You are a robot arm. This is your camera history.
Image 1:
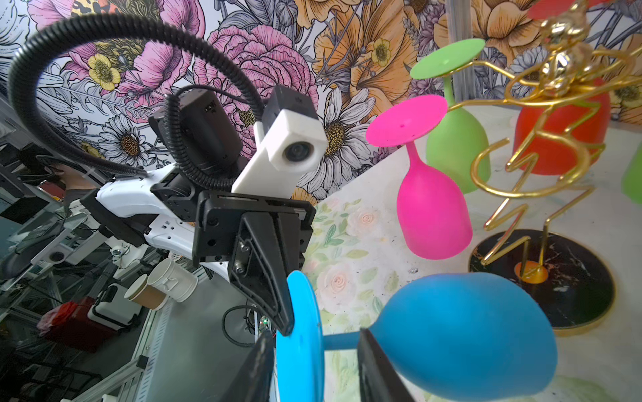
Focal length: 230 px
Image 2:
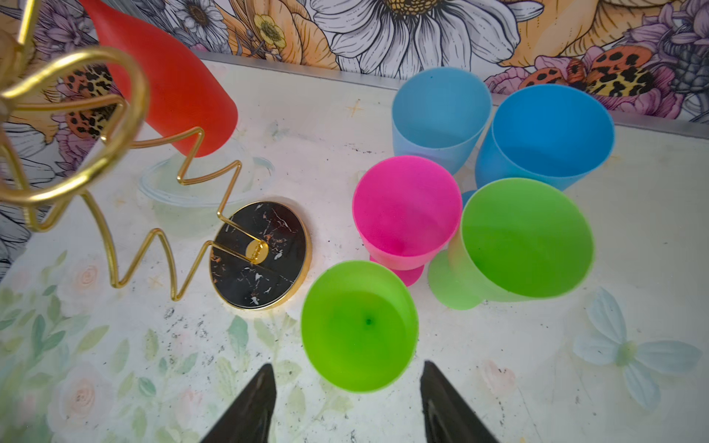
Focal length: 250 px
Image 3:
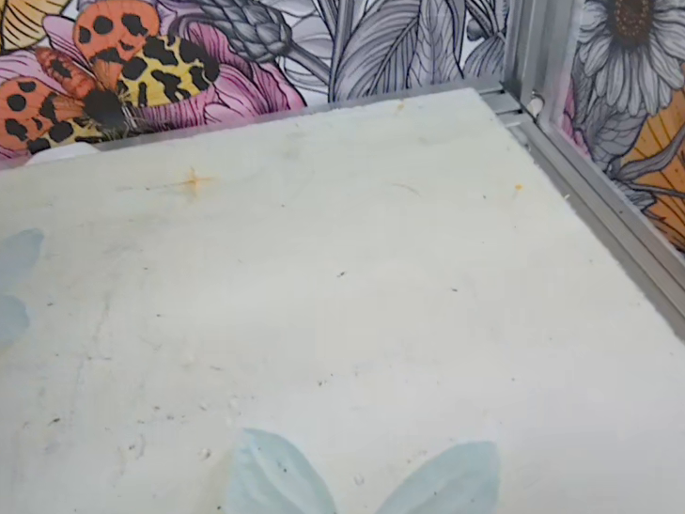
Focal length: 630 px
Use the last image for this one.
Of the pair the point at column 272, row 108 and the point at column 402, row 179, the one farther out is the point at column 272, row 108.
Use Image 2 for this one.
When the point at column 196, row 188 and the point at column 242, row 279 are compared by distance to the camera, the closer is the point at column 242, row 279.
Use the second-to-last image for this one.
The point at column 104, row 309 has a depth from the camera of 402mm.
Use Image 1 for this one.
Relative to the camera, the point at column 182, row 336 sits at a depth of 648mm.
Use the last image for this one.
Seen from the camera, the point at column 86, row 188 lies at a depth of 383mm.
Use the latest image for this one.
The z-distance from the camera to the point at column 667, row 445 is 237mm.
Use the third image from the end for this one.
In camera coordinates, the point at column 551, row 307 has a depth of 297mm.
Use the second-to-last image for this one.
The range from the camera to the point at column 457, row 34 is 365mm.
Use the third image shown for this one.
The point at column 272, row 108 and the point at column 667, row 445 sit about 342mm from each other.
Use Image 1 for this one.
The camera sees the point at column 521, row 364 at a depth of 129mm.
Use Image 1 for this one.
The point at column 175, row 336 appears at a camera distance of 662mm.
